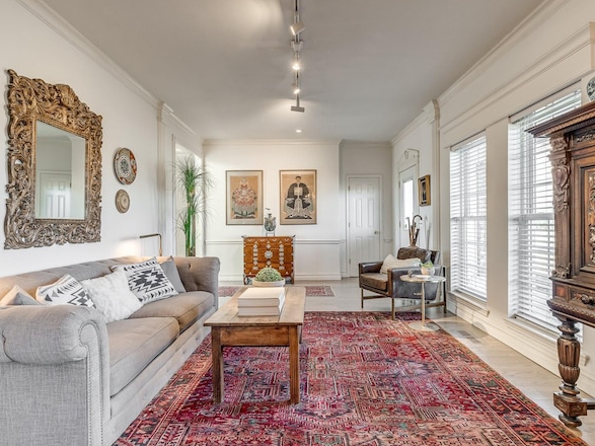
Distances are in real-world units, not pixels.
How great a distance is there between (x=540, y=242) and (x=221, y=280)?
568cm

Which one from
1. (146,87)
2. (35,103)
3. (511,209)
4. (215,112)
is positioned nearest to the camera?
(35,103)

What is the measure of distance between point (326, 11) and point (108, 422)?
304cm

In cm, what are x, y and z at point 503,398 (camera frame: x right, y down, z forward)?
(130, 111, 223)

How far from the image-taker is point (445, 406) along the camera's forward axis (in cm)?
215

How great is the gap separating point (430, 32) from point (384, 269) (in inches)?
114

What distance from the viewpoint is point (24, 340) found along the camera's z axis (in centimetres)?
153

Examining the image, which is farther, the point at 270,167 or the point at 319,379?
the point at 270,167

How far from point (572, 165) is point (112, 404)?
270 centimetres

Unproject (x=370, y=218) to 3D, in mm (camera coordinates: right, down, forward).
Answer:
(1570, -98, 7628)

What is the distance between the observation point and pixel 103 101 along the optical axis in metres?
3.66

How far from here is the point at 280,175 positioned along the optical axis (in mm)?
7206

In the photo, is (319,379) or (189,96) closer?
(319,379)

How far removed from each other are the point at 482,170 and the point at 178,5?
10.7 feet

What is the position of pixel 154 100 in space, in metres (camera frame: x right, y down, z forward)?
(-1.92, -1.64, 4.84)

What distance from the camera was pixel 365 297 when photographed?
4.75 meters

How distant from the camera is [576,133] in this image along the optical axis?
1.86 m

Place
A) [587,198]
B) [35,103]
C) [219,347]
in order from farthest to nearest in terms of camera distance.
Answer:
1. [35,103]
2. [219,347]
3. [587,198]

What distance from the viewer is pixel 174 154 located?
18.4 ft

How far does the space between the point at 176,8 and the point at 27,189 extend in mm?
1724

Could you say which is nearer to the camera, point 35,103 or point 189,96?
point 35,103

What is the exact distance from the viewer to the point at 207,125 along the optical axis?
6.10m

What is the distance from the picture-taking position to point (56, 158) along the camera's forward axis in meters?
2.93
